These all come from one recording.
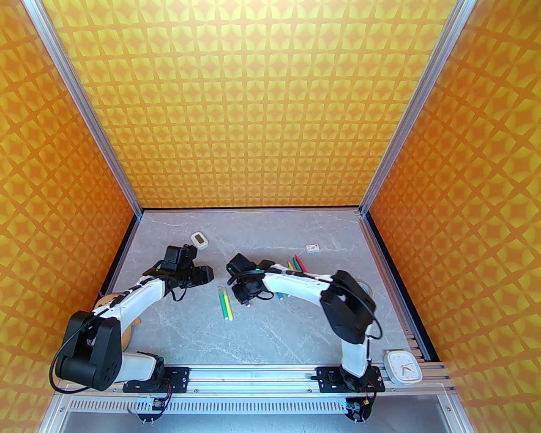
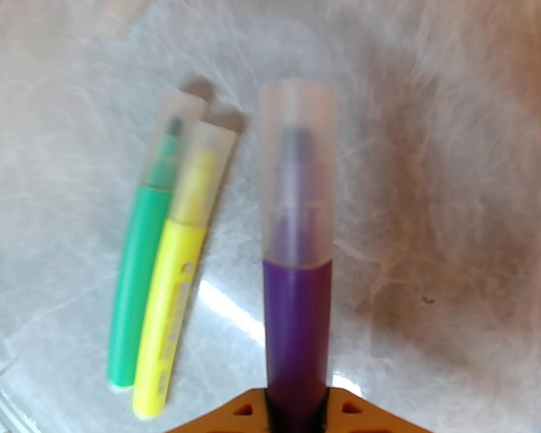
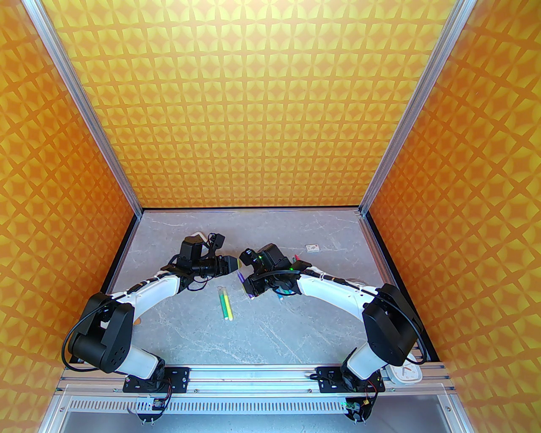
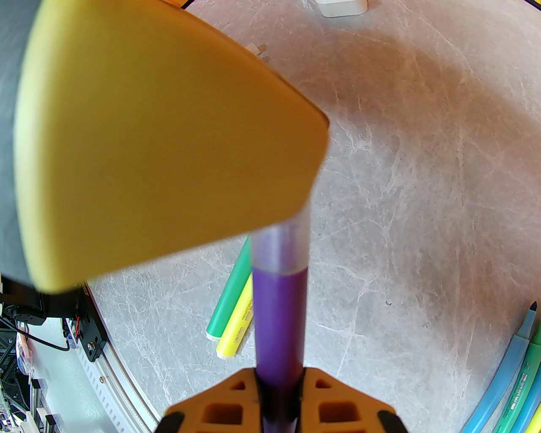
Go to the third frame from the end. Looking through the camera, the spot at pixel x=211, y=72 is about 12.6 cm away.
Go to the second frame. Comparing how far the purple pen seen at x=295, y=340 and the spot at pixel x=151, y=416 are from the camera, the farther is the spot at pixel x=151, y=416.
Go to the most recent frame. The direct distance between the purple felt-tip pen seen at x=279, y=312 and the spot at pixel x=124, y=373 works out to 31.2 cm.
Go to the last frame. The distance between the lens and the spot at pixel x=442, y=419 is 13.7 cm.
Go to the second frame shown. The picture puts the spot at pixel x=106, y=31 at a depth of 13.5 cm.
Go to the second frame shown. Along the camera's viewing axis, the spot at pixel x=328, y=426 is 6.8 cm out.
